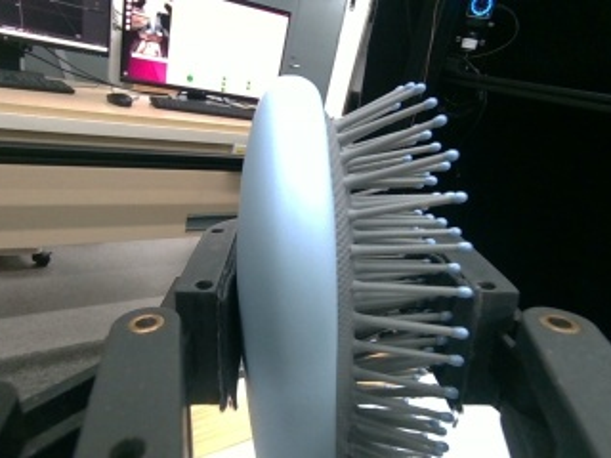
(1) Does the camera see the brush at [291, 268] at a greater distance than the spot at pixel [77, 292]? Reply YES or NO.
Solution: NO
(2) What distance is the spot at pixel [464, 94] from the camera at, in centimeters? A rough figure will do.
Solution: I'd estimate 133 centimeters.
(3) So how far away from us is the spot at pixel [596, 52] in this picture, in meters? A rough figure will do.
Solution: Close to 1.01 meters.
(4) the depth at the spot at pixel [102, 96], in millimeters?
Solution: The spot at pixel [102, 96] sits about 1335 millimeters away.
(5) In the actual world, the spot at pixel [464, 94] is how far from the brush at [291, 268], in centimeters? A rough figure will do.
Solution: Just about 143 centimeters.
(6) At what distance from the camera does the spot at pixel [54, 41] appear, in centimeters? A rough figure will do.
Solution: Roughly 130 centimeters.
